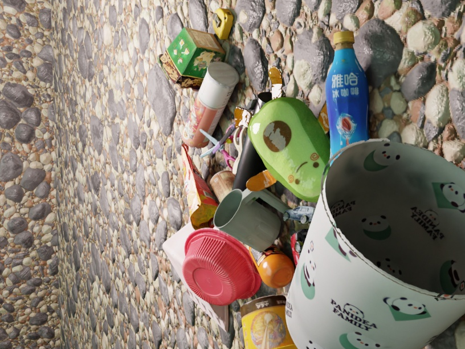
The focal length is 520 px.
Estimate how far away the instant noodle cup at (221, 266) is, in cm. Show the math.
Edges: (183, 277), (260, 278)
Actual span across the line of sight ≈ 16.6 cm
Span in pixels = √((260 − 183)² + (278 − 277)²) = 77 px
Depth = focal length × actual span / span in pixels = 520 × 16.6 / 77 = 112.1 cm
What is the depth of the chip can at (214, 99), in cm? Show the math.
Edges: (227, 63), (194, 147)
Actual span across the line of sight ≈ 20.0 cm
Span in pixels = √((227 − 194)² + (147 − 63)²) = 90 px
Depth = focal length × actual span / span in pixels = 520 × 20.0 / 90 = 115.6 cm
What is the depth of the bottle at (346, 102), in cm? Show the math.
Edges: (343, 30), (350, 144)
Actual span across the line of sight ≈ 17.1 cm
Span in pixels = √((350 − 343)² + (144 − 30)²) = 114 px
Depth = focal length × actual span / span in pixels = 520 × 17.1 / 114 = 78.0 cm
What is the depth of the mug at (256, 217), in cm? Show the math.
Edges: (220, 202), (278, 236)
Actual span across the line of sight ≈ 12.8 cm
Span in pixels = √((278 − 220)² + (236 − 202)²) = 67 px
Depth = focal length × actual span / span in pixels = 520 × 12.8 / 67 = 99.3 cm
